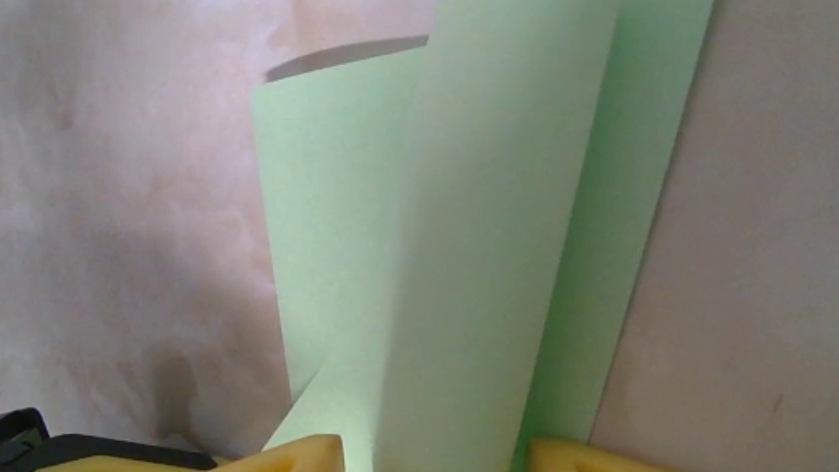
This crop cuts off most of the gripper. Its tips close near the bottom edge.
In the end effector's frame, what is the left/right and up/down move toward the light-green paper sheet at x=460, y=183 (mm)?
right 2; up 42

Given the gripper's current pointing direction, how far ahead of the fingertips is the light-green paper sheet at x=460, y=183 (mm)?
6

